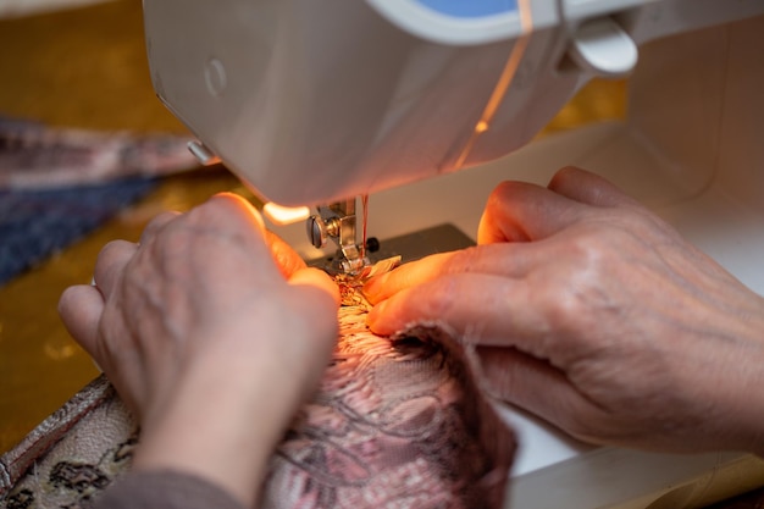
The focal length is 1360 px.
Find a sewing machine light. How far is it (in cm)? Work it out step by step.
Location: (284, 214)
Endpoints: (263, 211), (309, 215)
Size in pixels = sqrt((309 - 263)**2 + (215 - 211)**2) = 46 px
Real size ~ 2.2 cm
Distance from the camera = focal length * real size / size in pixels = 1360 * 2.2 / 46 = 65.0 cm
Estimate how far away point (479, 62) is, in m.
0.55
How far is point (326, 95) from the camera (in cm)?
54.3
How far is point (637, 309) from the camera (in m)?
0.59
